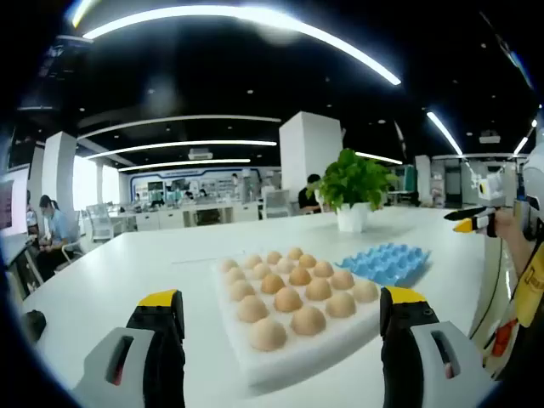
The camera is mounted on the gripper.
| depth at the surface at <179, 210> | 2.407 m |
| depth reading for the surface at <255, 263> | 0.350 m |
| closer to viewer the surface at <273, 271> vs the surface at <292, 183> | the surface at <273, 271> |
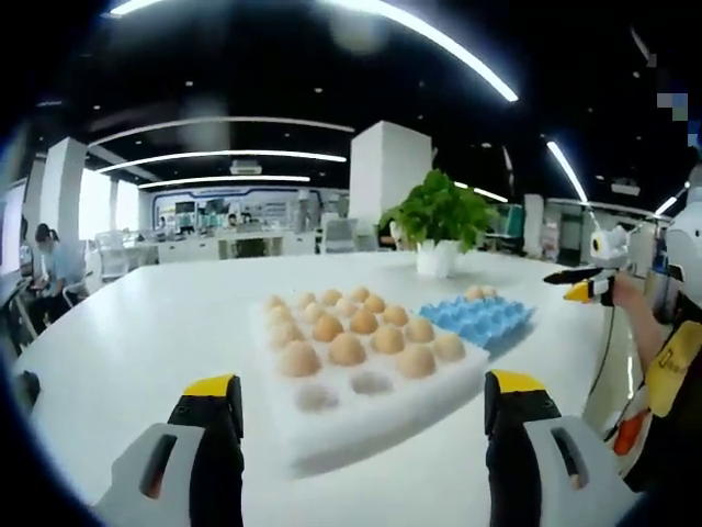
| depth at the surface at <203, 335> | 0.302 m |
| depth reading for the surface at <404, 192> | 3.464 m |
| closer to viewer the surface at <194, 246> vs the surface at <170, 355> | the surface at <170, 355> |
